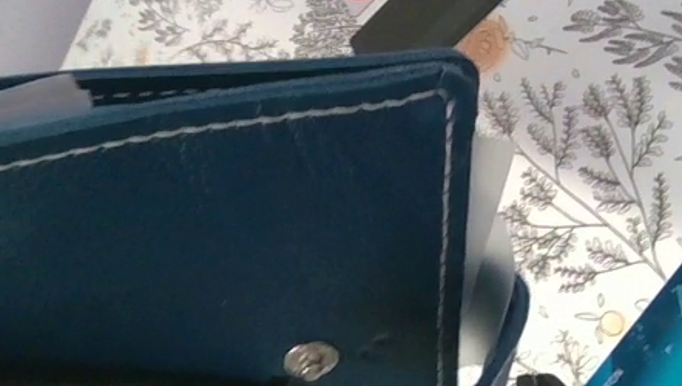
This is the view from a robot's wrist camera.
What's the distance from my viewpoint to point (0, 348)? Answer in cm. Round it.
=> Approximately 10 centimetres
Are the camera and point (492, 133) separated by more than 15 centimetres?
=> Yep
Need depth of point (164, 281) from the camera. Answer in cm. Round it.
=> Approximately 9 centimetres
Along the viewing direction, how far away is point (451, 139)? Answer in cm. Round it.
=> Approximately 8 centimetres
